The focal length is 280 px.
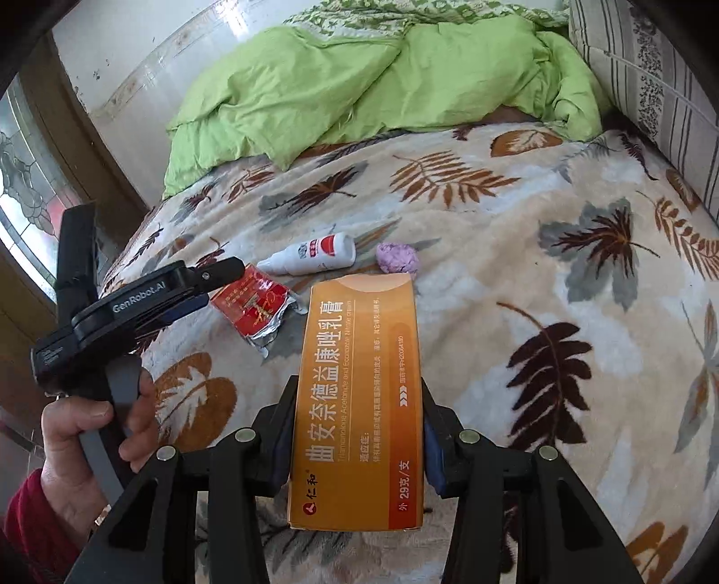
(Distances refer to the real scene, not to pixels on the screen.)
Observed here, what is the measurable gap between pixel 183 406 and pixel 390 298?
0.647 ft

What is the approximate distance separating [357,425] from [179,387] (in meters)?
0.199

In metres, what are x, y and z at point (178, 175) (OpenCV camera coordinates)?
(-0.470, -0.359, 0.559)

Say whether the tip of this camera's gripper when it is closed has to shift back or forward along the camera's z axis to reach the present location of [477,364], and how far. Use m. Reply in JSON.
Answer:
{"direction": "forward", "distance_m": 0.022}

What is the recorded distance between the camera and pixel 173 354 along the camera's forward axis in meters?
0.235

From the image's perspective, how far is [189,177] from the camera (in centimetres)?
55.6

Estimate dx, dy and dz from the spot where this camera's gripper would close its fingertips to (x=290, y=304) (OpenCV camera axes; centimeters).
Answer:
(-5.1, -4.1, 8.4)

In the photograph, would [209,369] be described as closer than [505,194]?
Yes

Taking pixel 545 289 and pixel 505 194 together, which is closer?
pixel 545 289

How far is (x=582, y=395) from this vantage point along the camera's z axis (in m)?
0.113

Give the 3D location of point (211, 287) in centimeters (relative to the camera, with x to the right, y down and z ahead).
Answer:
(-9.9, -1.6, 17.2)

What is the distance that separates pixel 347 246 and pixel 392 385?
0.149 m

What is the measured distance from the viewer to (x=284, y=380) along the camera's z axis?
0.606ft

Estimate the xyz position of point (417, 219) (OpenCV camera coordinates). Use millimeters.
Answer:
(60, -87, 249)

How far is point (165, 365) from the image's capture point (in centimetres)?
22.8

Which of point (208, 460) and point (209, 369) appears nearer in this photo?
point (208, 460)

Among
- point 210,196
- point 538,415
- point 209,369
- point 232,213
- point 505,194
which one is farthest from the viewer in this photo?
point 210,196

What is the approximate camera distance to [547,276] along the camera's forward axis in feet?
0.565

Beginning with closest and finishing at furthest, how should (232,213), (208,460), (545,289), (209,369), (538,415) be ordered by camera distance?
(208,460)
(538,415)
(545,289)
(209,369)
(232,213)

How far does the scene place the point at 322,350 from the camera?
0.349 feet

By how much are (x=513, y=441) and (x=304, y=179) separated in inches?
15.87

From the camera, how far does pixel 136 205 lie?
82.5cm

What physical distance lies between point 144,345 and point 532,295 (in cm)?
39.4

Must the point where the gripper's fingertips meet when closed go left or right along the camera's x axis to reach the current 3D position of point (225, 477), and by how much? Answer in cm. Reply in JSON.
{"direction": "left", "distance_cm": 3.5}

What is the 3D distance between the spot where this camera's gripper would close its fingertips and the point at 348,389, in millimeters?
34

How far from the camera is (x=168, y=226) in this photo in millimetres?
489

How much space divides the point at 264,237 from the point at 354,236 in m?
0.112
